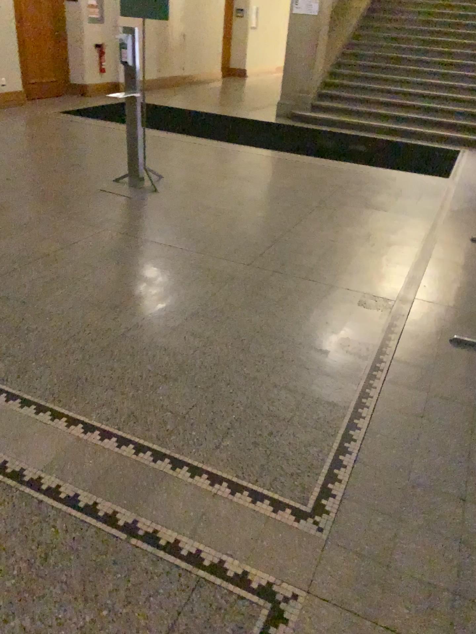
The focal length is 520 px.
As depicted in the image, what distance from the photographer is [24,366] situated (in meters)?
2.43

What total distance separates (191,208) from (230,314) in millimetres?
1877

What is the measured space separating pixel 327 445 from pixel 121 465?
0.80 m

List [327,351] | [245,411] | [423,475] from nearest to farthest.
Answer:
[423,475] → [245,411] → [327,351]

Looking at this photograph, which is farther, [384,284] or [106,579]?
[384,284]

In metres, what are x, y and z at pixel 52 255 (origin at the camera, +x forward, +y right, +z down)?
(3.55, -1.25, -0.37)

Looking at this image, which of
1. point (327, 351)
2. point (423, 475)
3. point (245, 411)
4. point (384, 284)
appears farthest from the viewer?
point (384, 284)

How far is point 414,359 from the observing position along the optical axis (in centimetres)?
270

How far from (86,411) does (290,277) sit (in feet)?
5.76

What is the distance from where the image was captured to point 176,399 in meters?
2.30

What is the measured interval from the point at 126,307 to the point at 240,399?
1.01m

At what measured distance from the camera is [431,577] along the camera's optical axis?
1608 millimetres

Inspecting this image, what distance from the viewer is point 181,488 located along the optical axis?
6.08 feet

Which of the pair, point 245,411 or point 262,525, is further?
point 245,411

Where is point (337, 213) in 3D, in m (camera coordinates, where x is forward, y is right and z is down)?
(4.74, 0.90, -0.88)

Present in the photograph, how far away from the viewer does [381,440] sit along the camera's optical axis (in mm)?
2145

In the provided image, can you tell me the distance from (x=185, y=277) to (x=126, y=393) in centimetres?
124

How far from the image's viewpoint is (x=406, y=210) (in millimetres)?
4957

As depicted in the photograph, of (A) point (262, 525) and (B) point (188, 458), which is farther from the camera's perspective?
(B) point (188, 458)

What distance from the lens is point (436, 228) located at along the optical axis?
456cm

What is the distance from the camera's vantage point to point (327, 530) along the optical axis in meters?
1.74

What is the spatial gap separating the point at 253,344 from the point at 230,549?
1.23 meters

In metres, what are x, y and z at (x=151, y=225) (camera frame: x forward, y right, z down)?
(4.16, -0.68, -0.67)
